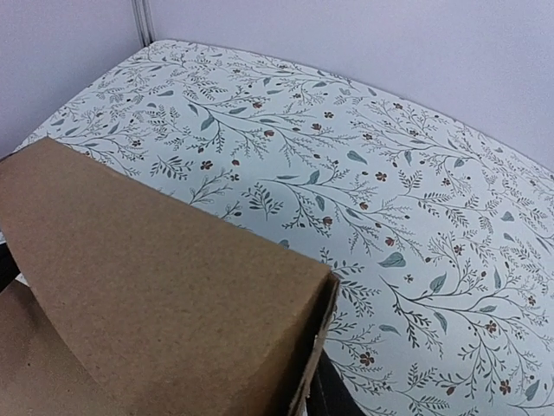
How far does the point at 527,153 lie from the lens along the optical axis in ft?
1.453

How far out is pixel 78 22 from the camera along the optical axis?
45.1 cm

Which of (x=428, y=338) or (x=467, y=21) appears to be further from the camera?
(x=467, y=21)

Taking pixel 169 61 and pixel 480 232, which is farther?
pixel 169 61

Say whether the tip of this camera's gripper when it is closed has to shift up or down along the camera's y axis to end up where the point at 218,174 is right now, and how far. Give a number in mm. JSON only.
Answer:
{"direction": "up", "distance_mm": 93}

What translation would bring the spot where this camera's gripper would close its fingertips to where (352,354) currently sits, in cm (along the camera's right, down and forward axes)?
(7.0, 8.9, 15.9)

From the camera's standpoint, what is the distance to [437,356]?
247 millimetres

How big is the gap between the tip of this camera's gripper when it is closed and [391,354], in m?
0.215

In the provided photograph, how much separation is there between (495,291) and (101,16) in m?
0.892

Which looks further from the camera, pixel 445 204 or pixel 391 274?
pixel 445 204

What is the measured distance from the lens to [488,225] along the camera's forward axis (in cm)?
34.5

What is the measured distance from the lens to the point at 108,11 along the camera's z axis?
1.670 ft

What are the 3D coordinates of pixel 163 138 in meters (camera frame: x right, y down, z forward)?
(-0.173, -0.102, 0.413)

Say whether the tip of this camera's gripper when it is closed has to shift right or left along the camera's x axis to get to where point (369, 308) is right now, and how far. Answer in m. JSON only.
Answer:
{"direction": "right", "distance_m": 0.092}

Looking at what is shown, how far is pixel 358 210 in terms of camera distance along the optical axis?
35.1 cm

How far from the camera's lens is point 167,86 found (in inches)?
19.73

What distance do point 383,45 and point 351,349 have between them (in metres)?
0.488

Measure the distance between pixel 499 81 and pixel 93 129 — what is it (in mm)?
714

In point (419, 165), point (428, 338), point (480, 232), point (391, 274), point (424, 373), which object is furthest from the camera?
point (419, 165)

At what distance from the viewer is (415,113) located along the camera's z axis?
480 millimetres

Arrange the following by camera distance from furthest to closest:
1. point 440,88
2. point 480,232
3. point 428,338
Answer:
point 440,88
point 480,232
point 428,338

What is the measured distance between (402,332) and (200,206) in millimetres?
267

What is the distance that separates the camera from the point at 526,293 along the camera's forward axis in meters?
0.284

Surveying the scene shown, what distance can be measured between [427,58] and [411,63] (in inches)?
1.27

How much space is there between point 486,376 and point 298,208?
0.983 ft

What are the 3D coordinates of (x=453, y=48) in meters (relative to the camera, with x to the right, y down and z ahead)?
(0.300, -0.269, 0.396)

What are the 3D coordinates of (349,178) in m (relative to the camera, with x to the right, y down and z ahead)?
(0.093, -0.037, 0.380)
